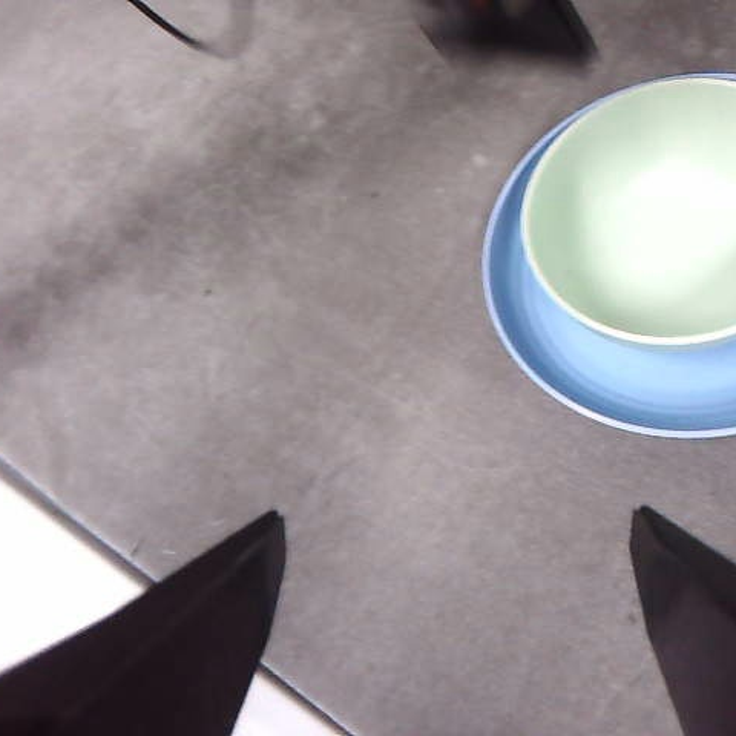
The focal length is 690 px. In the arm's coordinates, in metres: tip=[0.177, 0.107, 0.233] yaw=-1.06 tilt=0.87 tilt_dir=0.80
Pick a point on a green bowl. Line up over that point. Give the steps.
Green bowl: pixel (684, 210)
Where the gripper would land: (607, 634)
Offset right in the image ≈ 0.060 m
Offset up in the image ≈ 0.212 m
Image right, in the arm's axes = (cos(yaw), sin(yaw)) = (cos(-1.06), sin(-1.06)) = (0.489, -0.872)
Image up, in the arm's axes = (-sin(yaw), cos(yaw)) = (0.872, 0.489)
Move = offset right × image right + offset up × image up = 0.060 × (0.489, -0.872) + 0.212 × (0.872, 0.489) = (0.214, 0.051) m
Target = tip + move = (0.177, 0.107) + (0.214, 0.051) = (0.391, 0.158) m
Length of the move = √(0.214² + 0.051²) = 0.220 m
Lined up to begin with (within 0.02 m)? 0.220 ≥ 0.02, so no
